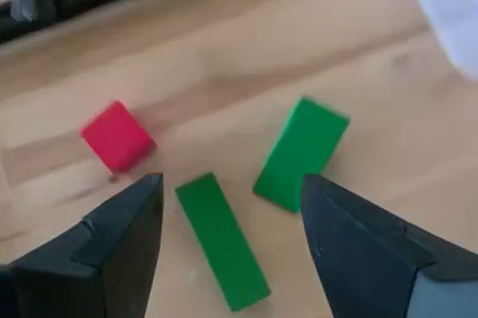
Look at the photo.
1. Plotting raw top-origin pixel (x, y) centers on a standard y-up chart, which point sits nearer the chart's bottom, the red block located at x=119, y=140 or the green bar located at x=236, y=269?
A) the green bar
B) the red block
B) the red block
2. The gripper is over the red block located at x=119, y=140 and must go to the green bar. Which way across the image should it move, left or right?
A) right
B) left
A) right
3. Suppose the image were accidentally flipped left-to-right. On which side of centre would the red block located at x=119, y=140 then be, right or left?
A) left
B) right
B) right
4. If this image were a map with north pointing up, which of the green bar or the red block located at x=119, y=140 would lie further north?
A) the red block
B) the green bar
A) the red block
